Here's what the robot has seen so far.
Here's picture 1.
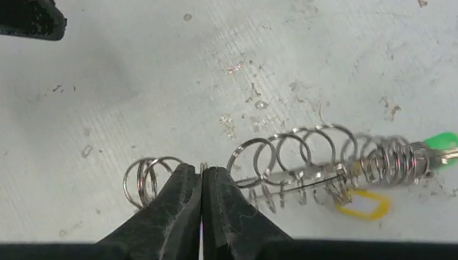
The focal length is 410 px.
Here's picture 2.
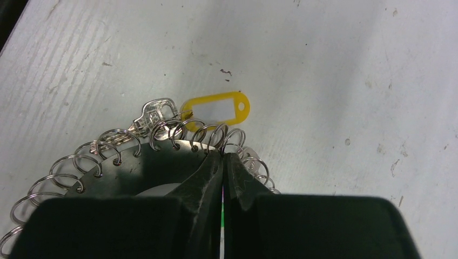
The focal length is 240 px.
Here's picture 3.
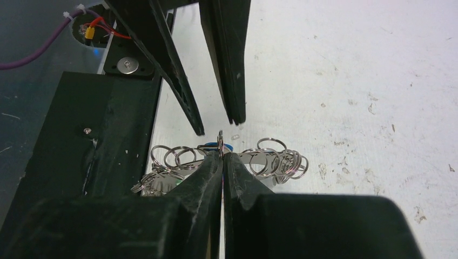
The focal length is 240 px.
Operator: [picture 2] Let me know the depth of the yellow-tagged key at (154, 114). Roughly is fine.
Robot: 0.14 m
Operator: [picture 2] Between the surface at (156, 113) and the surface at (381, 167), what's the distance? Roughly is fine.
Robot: 0.22 m
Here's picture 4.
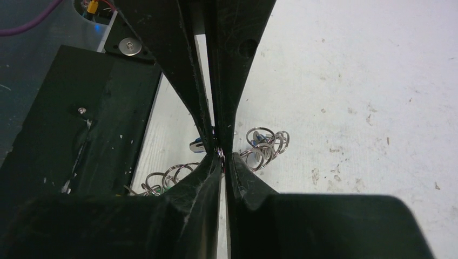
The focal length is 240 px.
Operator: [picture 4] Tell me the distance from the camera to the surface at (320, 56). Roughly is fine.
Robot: 0.39 m
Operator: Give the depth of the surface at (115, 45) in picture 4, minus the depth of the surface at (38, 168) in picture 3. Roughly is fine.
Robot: 0.05 m
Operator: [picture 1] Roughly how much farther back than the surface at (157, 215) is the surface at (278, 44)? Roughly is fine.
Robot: 0.25 m
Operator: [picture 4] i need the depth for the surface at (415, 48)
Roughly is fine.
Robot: 0.44 m
